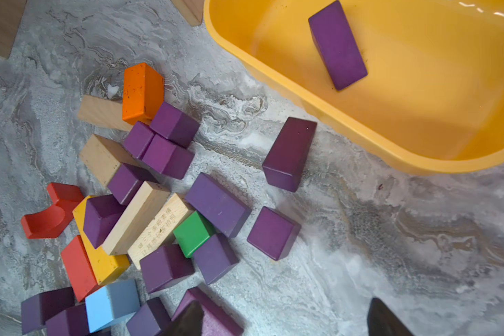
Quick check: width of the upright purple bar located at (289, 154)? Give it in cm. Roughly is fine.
Around 3 centimeters.

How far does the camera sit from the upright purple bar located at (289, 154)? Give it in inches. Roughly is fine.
Around 8 inches.

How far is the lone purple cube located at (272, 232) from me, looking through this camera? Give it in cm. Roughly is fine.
Around 18 centimeters.

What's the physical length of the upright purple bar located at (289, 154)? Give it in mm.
Around 64 millimeters.

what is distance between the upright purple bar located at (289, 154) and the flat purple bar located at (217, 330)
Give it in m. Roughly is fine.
Around 0.15 meters.

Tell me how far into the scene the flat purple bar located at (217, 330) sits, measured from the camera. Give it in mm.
Around 193 millimeters.

